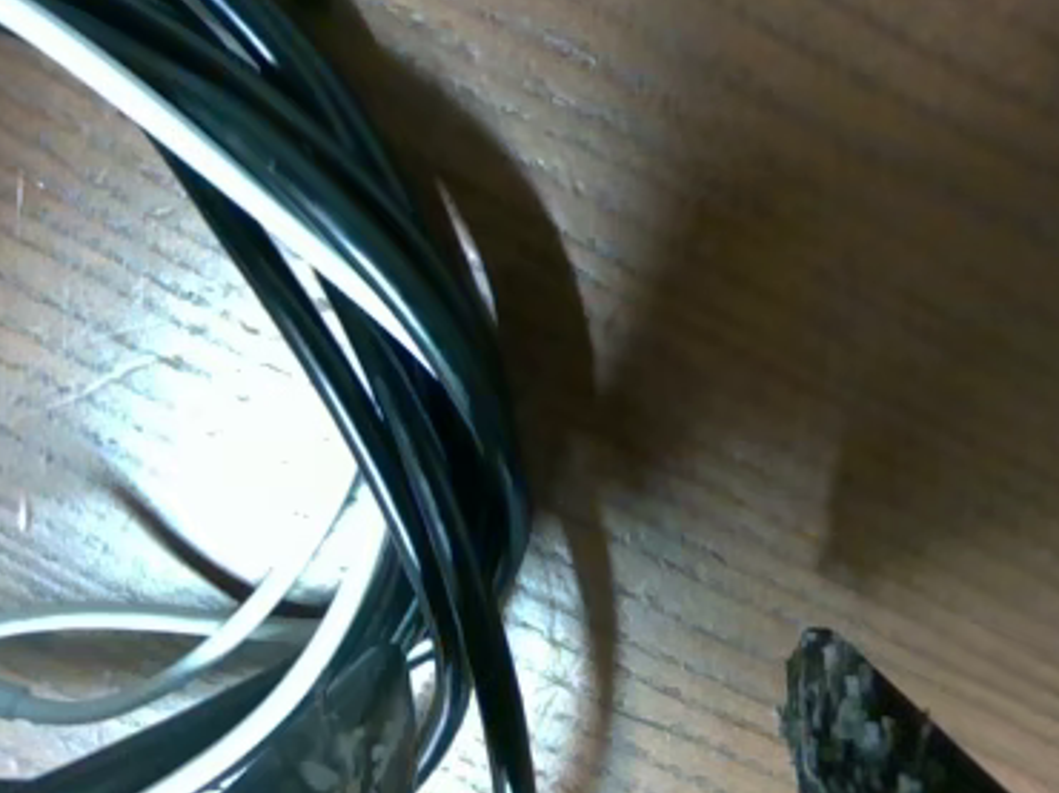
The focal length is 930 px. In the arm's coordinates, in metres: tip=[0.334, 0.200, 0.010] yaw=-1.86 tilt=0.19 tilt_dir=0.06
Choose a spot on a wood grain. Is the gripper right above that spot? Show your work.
Wood grain: pixel (980, 193)
Spot straight below the gripper: (592, 645)
Gap right in the picture ~ 0.040 m
Gap up in the picture ~ 0.055 m
Picture right, in the arm's axes = (cos(yaw), sin(yaw)) = (cos(-1.86), sin(-1.86)) = (-0.285, -0.958)
Picture up, in the arm's axes = (-sin(yaw), cos(yaw)) = (0.958, -0.285)
Move = gap right * picture right + gap up * picture up = 0.040 * (-0.285, -0.958) + 0.055 * (0.958, -0.285) = (0.041, -0.054) m
New position = tip + move = (0.334, 0.200) + (0.041, -0.054) = (0.375, 0.146) m
Distance to move = sqrt(0.041**2 + (-0.054)**2) = 0.068 m
Lined up (within 0.02 m)? 0.068 >= 0.02, so no
